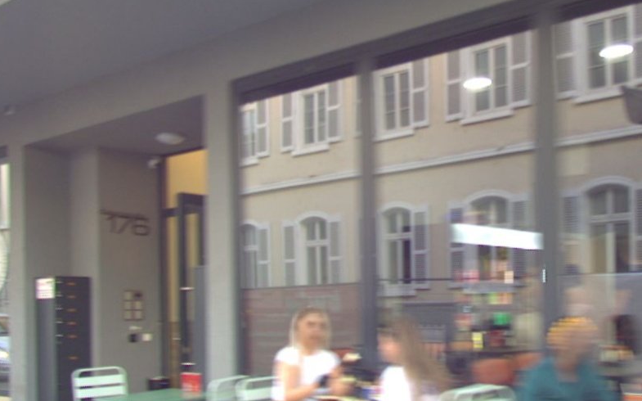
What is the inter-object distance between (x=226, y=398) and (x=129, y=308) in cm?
377

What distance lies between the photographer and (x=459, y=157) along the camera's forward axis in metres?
9.82

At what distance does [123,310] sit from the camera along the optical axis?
9.07m

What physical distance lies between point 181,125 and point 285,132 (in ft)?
4.76

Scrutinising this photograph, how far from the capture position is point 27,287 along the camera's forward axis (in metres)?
8.83

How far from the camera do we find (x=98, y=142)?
884cm

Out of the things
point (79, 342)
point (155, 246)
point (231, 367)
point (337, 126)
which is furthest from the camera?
point (155, 246)

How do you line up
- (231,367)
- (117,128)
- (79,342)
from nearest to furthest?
(231,367), (117,128), (79,342)

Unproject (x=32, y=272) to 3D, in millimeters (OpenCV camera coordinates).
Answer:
(-3019, 755, 8904)

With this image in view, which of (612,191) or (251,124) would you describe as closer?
(251,124)

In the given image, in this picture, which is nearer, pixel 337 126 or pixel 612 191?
pixel 337 126

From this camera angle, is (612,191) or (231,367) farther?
(612,191)

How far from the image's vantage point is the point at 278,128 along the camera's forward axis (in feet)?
22.9

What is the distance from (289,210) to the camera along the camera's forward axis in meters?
6.99

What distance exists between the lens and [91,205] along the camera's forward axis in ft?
29.7

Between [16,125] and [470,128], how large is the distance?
514cm

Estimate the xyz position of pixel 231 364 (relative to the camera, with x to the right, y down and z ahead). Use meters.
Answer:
(-0.70, 1.25, 6.38)

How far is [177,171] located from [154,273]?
1192 millimetres

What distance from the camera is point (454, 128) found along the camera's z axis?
32.4 ft

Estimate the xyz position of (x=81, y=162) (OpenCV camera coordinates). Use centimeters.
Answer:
(-256, -37, 921)

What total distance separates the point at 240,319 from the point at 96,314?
118 inches

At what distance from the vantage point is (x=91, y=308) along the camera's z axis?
887cm

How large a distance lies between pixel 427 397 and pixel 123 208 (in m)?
5.59
